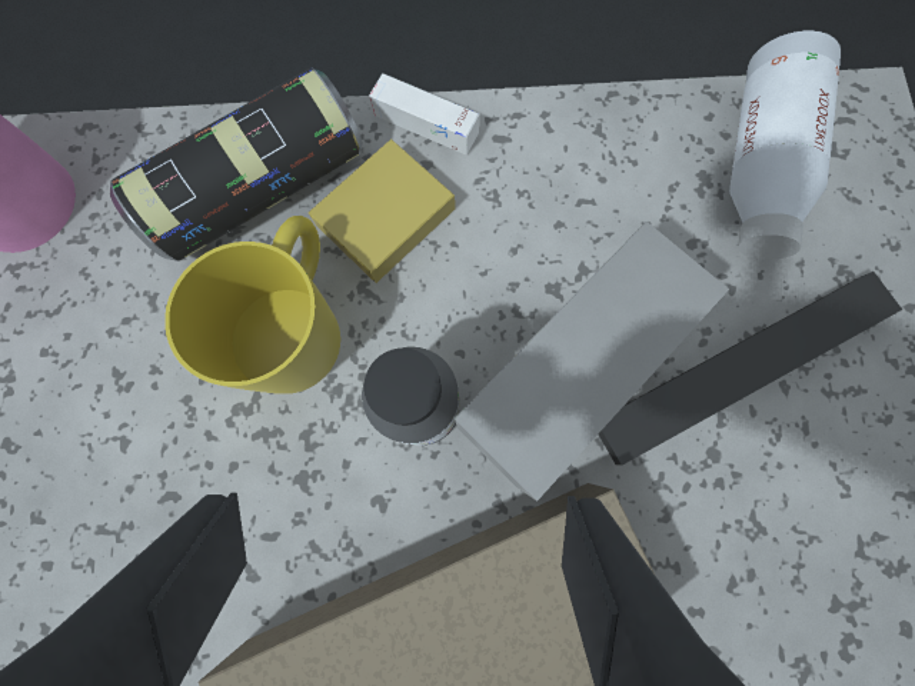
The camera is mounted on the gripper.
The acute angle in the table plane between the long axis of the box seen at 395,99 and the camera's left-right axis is 26 degrees.
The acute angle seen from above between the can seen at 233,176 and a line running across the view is 34 degrees.
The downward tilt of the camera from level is 77 degrees.
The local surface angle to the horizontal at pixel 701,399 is 0 degrees.
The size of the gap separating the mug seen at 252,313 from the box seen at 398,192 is 0.9 centimetres.
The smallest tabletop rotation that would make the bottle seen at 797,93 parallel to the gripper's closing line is 76 degrees.
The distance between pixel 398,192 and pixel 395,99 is 6.3 centimetres.
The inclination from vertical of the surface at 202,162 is 77 degrees.
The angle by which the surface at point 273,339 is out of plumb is 90 degrees.
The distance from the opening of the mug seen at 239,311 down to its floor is 5.7 centimetres.
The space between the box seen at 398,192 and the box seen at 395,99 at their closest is 2.0 centimetres.
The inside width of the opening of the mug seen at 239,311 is 6.6 centimetres.
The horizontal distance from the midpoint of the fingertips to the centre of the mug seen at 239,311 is 12.2 centimetres.
